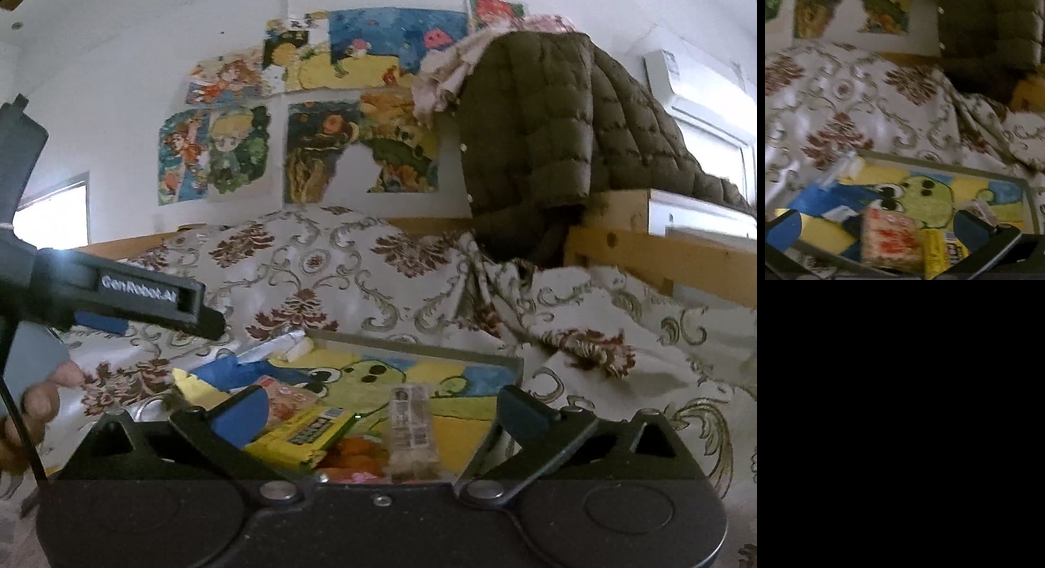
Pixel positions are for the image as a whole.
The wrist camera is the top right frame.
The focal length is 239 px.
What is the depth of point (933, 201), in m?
0.391
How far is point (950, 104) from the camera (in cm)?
64.4
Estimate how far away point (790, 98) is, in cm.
55.9
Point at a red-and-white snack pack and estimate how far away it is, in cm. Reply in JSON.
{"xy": [891, 239], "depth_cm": 26.8}
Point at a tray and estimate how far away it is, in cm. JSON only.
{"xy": [1011, 199], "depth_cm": 37.6}
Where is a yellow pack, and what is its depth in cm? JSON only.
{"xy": [939, 253], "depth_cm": 24.4}
